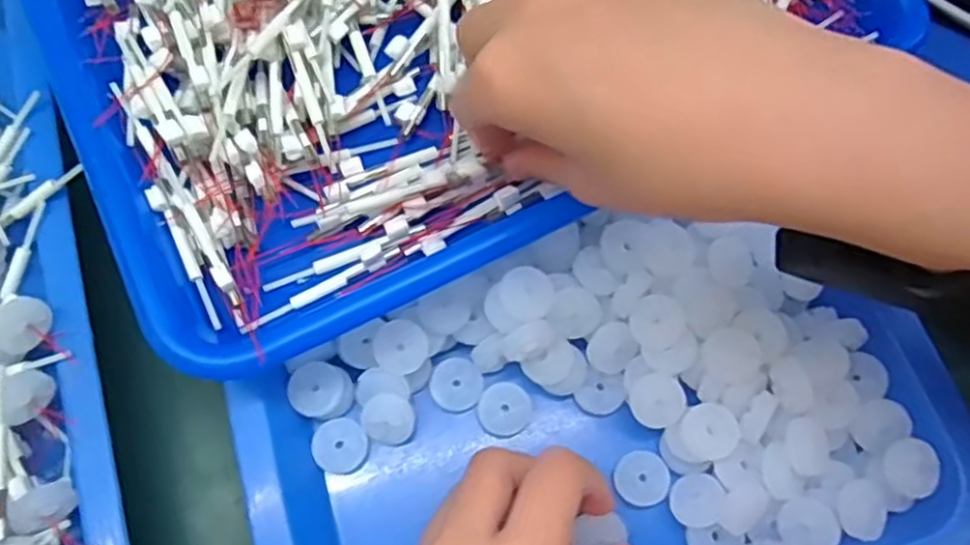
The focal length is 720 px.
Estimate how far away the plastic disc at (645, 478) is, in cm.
28.2
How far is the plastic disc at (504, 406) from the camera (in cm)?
29.2
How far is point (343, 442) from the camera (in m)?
0.282
